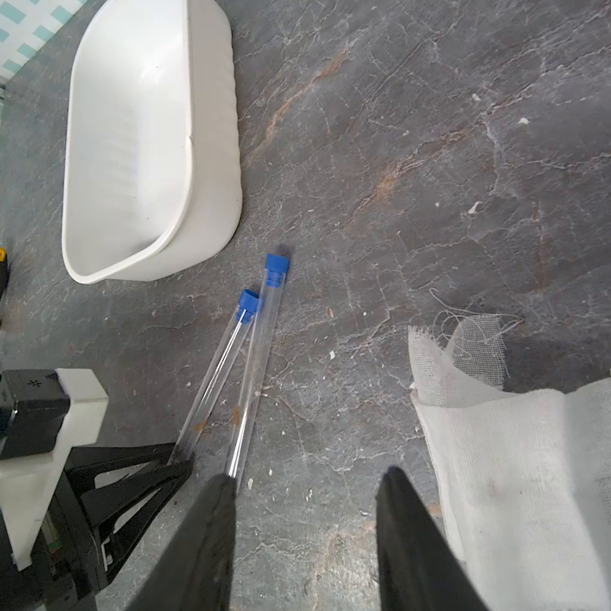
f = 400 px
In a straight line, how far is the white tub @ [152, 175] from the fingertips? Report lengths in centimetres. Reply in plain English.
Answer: 36.1 centimetres from the fingertips.
